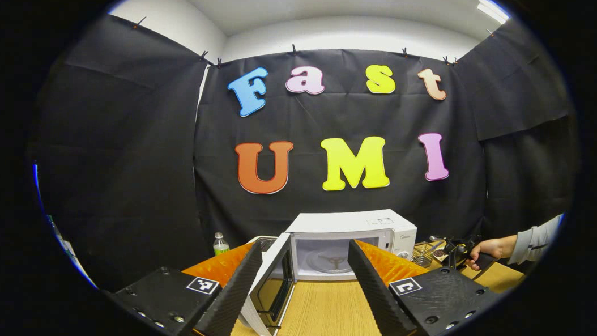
Distance of the microwave near [347, 234] relative to the point at [336, 123] (millimetres)? Digits only.
639
Give the depth of the point at [187, 208] relative to the camera. (in millimetres) Digits only.
810
What distance is there between the point at [231, 148] and the point at [276, 133] (millimetres)? Digits only.
255
What distance separates the microwave near [347, 234] from the camera (millimetres)? Digits only.
469
Now find how far the point at [210, 82] is from the point at [401, 243]. (in millimetres) Digits only.
1383
Estimate the distance between the camera and the point at [276, 133]. (in millimetres) Digits only.
928
